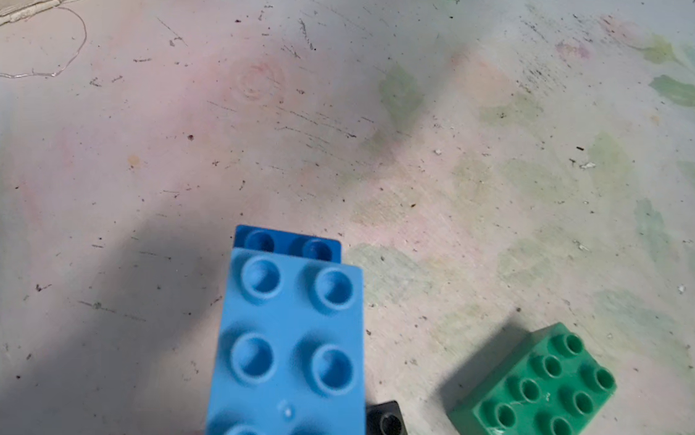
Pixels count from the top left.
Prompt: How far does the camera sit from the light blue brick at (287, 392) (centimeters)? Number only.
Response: 7.9

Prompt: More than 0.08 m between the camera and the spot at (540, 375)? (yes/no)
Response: yes

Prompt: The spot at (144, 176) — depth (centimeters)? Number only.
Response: 19.2

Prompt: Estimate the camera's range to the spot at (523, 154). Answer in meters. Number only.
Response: 0.278

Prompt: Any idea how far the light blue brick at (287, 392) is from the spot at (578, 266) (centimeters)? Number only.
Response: 21.9

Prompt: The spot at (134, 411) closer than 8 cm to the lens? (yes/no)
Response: no

